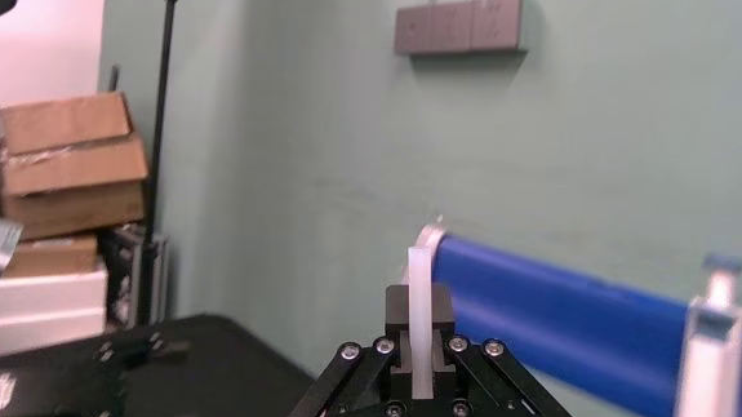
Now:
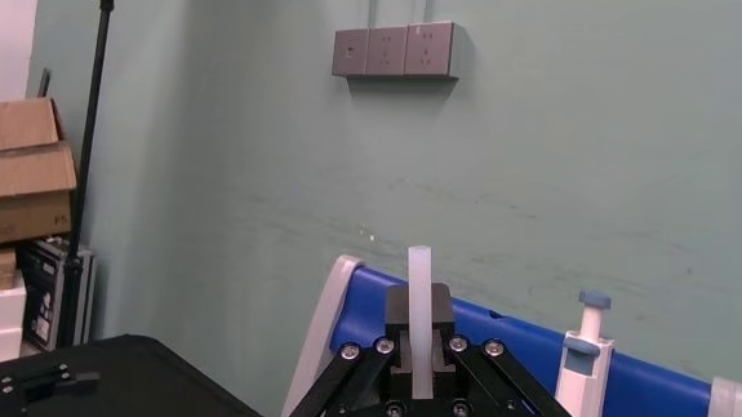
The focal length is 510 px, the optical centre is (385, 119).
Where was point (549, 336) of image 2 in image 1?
[666, 305]
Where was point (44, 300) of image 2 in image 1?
[123, 283]
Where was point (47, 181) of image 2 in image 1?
[120, 171]
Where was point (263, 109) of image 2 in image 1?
[325, 92]
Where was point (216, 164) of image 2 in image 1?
[279, 150]
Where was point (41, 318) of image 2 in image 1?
[121, 300]
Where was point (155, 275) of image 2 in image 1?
[224, 260]
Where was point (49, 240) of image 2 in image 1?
[124, 227]
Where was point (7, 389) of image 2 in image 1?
[107, 355]
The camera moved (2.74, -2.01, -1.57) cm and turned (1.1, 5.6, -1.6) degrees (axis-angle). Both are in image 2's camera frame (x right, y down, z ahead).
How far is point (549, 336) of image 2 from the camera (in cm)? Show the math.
In image 1: (666, 305)
Lens distortion: small
Without the rotation = (666, 305) rotated by (-1.1, -5.6, 1.6) degrees = (601, 314)
Shift in x = 601 - 549 = 52 px
Pixels from centre = 601 - 385 = 216 px
Depth = (focal length * move right - pixels from centre * move ahead) / shift = (510 * 2.74 - 216 * (-1.57)) / 52 = (1397.4 - (-339.12)) / 52 = 1736.52 / 52 = 33.4 cm
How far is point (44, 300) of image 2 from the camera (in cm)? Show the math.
In image 1: (123, 283)
Lens distortion: small
Without the rotation = (123, 283) rotated by (-1.1, -5.6, 1.6) degrees = (49, 295)
Shift in x = 49 - 44 = 5 px, too small to triangulate
Depth: about 154.4 cm
